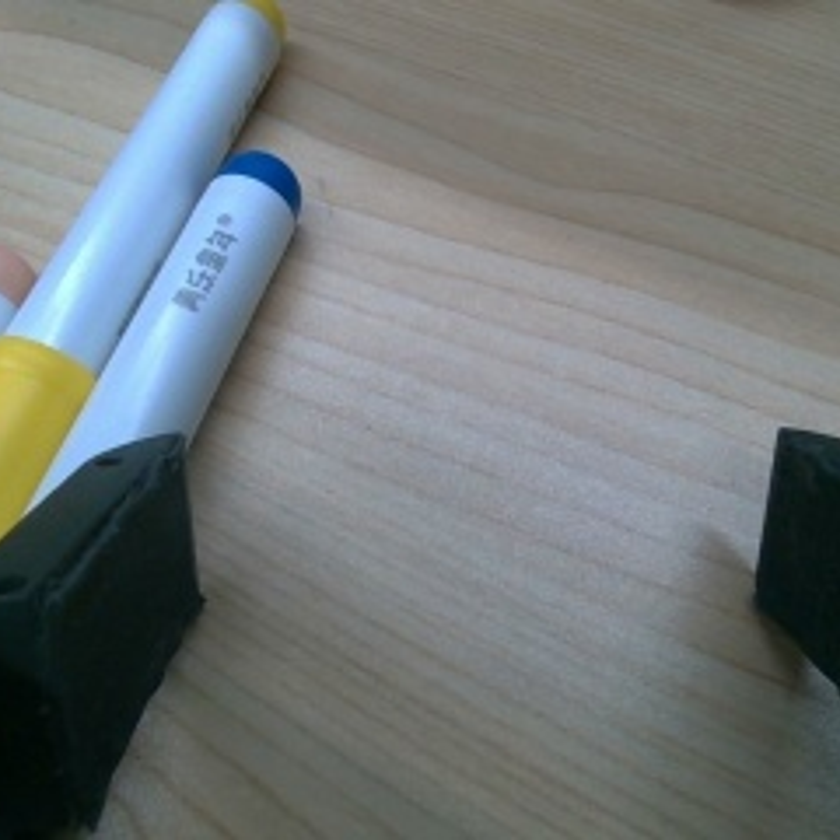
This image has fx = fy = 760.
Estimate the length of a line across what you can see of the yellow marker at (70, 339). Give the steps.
Actual size ≈ 1.4 cm
Opposite edges: (21, 308), (104, 360)
Apparent size = √((104 - 21)² + (360 - 308)²) = 98 px
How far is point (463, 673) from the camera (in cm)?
9.7
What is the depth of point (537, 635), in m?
0.100
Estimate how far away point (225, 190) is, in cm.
11.7
